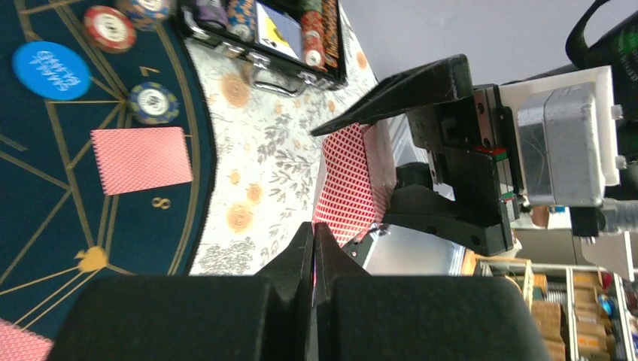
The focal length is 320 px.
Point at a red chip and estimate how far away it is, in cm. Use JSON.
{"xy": [107, 24], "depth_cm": 30.7}
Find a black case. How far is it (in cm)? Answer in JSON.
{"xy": [302, 75], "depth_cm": 50.1}
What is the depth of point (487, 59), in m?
0.69
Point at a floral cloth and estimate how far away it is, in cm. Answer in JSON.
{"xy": [268, 150], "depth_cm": 47.3}
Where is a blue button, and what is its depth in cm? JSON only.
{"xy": [52, 71], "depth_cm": 27.8}
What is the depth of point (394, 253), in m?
0.72
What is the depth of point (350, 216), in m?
0.20
